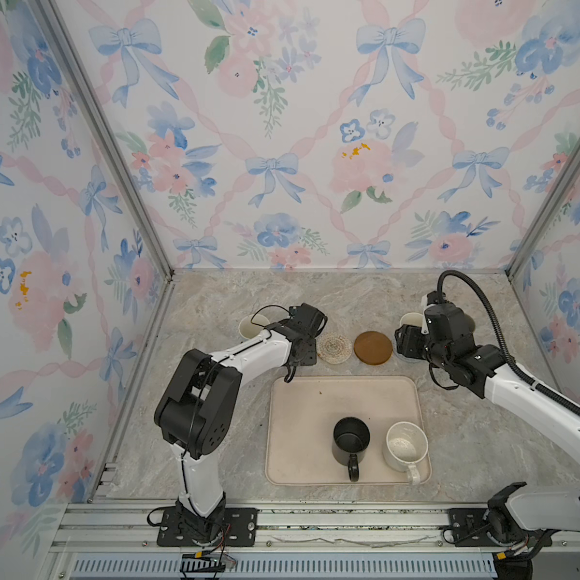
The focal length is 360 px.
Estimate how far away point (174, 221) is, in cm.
110.5
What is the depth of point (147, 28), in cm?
74.2
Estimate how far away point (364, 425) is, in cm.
79.6
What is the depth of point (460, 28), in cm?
75.4
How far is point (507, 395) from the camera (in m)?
0.545
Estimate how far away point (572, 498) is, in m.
0.508
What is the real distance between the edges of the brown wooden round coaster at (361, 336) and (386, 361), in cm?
10.0
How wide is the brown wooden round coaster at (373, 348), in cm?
11.0
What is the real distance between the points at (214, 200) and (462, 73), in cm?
70.9
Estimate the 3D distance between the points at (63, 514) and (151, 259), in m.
0.723
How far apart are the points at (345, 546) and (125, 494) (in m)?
0.491
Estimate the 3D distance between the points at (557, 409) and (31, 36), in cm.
110.7
